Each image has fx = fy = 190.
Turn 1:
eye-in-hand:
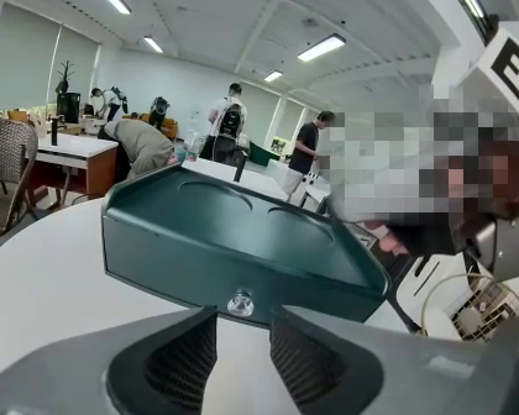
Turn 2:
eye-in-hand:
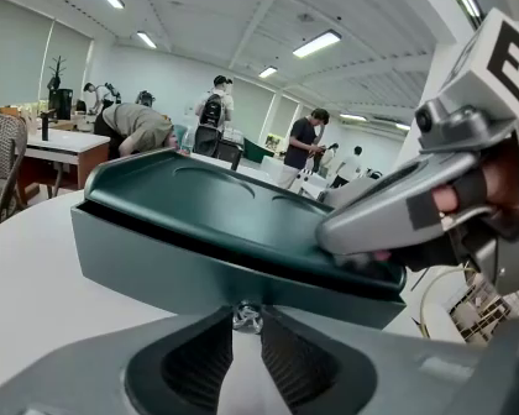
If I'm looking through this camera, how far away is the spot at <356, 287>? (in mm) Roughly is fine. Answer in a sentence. The photo places the spot at <356, 287> at a depth of 116 mm.
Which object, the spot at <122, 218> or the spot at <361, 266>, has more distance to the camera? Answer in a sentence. As for the spot at <122, 218> and the spot at <361, 266>, the farther away is the spot at <361, 266>.
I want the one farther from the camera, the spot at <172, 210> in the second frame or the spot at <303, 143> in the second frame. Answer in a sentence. Of the spot at <172, 210> in the second frame and the spot at <303, 143> in the second frame, the more remote from the camera is the spot at <303, 143> in the second frame.
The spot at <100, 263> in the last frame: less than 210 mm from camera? Yes.
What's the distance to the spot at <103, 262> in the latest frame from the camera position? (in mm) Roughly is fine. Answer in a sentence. Relative to the camera, the spot at <103, 262> in the latest frame sits at a depth of 100 mm.
